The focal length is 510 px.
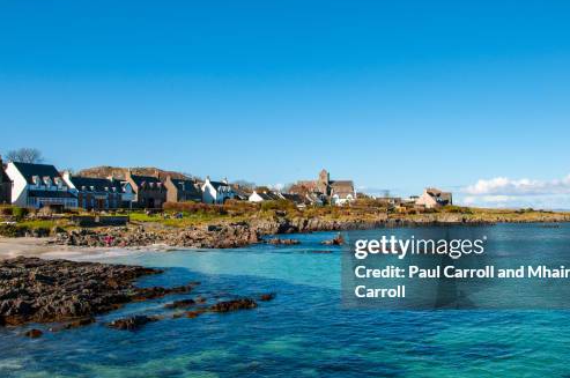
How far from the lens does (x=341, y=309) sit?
24.9m

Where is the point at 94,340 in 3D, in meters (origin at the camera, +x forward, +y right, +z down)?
(18.11, -6.80, 5.41)

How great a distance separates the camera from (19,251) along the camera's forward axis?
40920mm

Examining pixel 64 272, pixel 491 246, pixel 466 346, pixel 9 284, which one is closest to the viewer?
pixel 466 346

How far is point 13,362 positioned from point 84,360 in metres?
2.05

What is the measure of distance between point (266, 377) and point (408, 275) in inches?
992

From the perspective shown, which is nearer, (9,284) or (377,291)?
(9,284)

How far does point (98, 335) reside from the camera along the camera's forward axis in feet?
61.4

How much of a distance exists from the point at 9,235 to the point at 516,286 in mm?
47500

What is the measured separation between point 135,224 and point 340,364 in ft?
190

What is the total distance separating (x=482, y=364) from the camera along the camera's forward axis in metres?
16.5

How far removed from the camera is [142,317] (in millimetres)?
20979

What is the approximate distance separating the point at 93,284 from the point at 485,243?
55374 millimetres

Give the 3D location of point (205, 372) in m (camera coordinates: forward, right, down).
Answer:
(15.19, -2.38, 5.48)

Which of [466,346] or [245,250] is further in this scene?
[245,250]

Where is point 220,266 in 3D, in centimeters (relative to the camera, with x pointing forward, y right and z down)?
(3998, -508, 609)

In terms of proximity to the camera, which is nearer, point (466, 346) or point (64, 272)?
point (466, 346)

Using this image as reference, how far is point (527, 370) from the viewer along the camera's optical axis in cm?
1607

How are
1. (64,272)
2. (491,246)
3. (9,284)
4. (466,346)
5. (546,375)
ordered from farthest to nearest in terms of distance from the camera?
(491,246) > (64,272) > (9,284) > (466,346) > (546,375)

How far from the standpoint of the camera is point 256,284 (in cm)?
3160

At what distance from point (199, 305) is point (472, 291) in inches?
678

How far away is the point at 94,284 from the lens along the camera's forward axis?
27413 mm

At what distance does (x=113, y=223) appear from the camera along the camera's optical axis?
6874cm
